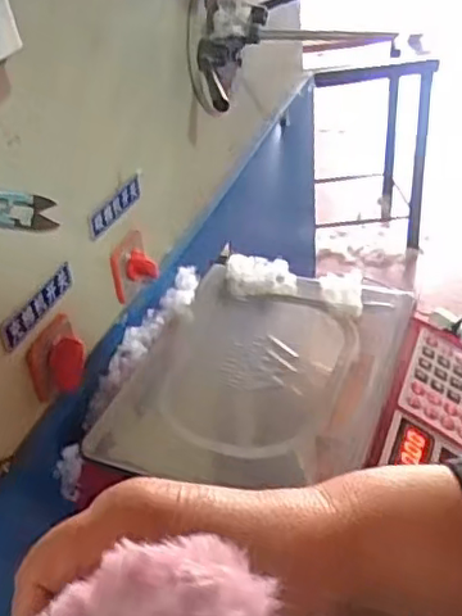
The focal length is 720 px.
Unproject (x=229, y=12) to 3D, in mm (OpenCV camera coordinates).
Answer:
(-1, -362, 848)

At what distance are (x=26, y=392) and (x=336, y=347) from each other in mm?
299

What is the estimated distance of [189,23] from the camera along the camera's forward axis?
0.792 meters

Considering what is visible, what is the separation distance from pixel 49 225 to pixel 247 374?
8.89 inches

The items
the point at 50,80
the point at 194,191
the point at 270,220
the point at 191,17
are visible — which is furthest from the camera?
the point at 270,220

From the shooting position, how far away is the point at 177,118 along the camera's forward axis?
2.752 ft

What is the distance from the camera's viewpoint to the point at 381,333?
29.25 inches

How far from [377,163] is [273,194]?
39.00 inches

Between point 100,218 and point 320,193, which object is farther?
point 320,193

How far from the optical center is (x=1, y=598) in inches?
22.74

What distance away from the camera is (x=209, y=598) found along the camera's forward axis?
7.78 inches

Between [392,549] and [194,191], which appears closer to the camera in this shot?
[392,549]

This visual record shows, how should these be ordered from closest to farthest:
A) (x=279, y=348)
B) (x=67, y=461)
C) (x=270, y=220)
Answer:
(x=67, y=461)
(x=279, y=348)
(x=270, y=220)

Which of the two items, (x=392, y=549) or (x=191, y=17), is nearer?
(x=392, y=549)

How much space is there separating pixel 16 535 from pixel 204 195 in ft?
1.564

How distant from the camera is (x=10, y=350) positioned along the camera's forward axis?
1.908ft

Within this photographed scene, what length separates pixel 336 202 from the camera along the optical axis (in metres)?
1.968

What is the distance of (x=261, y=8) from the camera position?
939mm

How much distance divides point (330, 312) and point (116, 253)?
0.225 metres

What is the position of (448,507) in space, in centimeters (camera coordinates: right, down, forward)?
(8.2, 7.4, 29.2)

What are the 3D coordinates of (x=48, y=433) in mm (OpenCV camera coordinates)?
(-161, 109, 639)

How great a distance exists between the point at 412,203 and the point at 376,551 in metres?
1.606

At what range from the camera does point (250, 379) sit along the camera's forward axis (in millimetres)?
671
